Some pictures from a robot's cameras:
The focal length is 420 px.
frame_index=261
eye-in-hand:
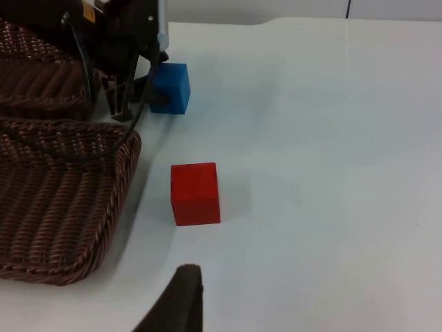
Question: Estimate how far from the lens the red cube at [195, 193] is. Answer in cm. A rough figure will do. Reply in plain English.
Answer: Around 43 cm.

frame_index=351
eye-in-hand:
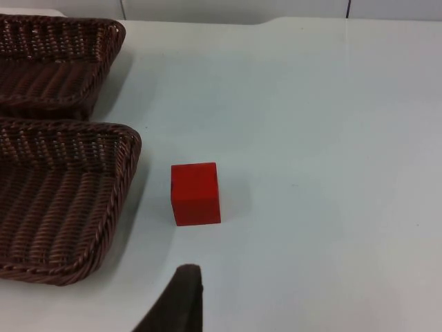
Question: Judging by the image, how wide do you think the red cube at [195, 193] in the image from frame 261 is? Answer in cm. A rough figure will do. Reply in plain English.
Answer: roughly 5 cm

